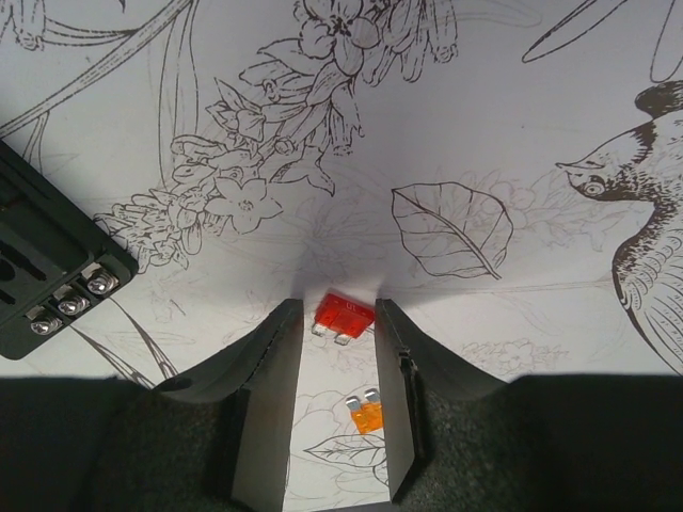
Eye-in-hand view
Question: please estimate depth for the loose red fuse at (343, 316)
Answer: Roughly 150 mm from the viewpoint.

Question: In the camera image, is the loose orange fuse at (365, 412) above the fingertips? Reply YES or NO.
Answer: NO.

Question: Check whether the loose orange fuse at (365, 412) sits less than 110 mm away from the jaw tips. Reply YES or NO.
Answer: YES

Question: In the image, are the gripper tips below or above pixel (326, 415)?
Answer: In the image, the gripper tips are above pixel (326, 415).

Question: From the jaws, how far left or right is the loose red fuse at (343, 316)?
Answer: For the loose red fuse at (343, 316): 5 mm right.

